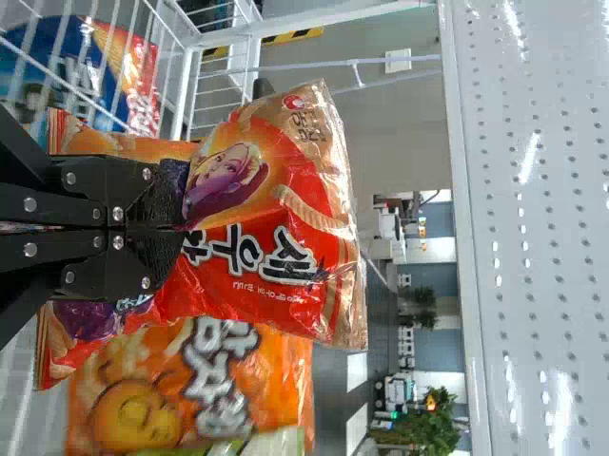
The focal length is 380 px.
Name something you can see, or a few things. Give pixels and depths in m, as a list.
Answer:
- orange bag (220, 389): 0.322 m

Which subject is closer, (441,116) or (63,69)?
(63,69)

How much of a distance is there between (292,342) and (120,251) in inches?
9.81

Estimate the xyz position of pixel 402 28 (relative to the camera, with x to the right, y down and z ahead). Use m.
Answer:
(0.447, -0.939, 1.768)

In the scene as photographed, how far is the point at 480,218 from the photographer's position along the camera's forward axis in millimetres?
349

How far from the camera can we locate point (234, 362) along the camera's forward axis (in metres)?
0.33

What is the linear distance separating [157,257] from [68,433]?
27.3cm

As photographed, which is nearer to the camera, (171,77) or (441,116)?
(171,77)

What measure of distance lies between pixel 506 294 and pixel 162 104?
454mm

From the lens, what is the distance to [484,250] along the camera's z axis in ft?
1.11

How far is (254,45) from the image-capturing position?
1.85m

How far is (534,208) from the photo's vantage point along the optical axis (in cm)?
33.9

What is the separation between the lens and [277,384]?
0.33 m

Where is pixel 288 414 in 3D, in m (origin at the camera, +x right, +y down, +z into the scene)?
(-0.018, 0.168, 0.331)

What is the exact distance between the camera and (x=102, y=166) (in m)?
0.12

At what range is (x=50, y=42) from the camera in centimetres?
39.8

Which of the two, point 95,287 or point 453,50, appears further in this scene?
point 453,50

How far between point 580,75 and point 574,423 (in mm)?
313
